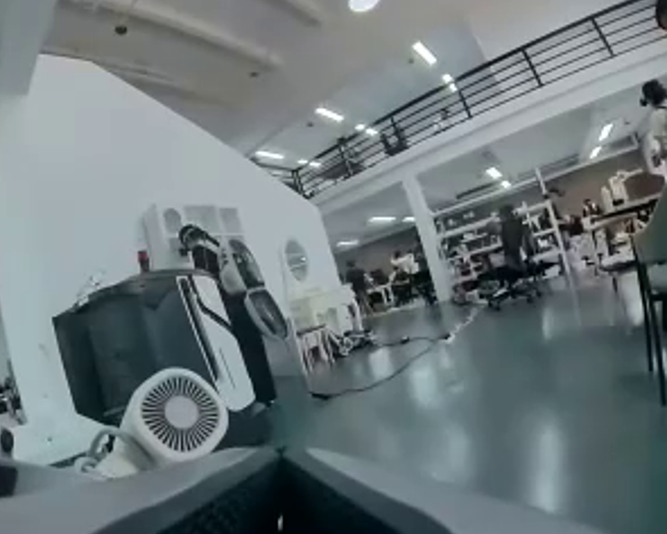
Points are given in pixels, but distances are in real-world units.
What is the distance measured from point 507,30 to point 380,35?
235.0cm

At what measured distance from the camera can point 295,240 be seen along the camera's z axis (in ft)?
14.27

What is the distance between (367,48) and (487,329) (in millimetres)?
5896

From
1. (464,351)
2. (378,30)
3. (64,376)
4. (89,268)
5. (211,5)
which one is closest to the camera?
(64,376)

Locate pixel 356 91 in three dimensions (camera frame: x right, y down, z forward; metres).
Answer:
(0.602, -4.185, 7.773)

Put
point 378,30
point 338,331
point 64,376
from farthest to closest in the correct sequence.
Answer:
point 378,30, point 338,331, point 64,376

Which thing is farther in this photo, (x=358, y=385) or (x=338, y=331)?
(x=338, y=331)

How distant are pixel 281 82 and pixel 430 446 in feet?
25.67

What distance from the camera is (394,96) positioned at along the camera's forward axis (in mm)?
8218

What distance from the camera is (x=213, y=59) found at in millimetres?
6105

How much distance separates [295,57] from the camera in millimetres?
6803

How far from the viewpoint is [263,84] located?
7286 mm

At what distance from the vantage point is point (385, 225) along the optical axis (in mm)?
8406

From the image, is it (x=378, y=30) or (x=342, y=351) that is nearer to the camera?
(x=342, y=351)

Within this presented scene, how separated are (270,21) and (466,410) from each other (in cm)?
714.9

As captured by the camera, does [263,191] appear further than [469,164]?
No

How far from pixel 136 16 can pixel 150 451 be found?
6.76m

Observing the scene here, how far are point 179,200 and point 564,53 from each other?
5.83 metres

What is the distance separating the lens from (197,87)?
6661 millimetres

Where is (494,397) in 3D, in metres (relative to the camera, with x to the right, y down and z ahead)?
(0.837, 0.657, 1.642)

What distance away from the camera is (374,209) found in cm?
727.7

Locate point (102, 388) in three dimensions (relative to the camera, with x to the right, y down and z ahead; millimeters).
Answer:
(-1146, 609, 1427)

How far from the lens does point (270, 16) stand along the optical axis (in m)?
5.70
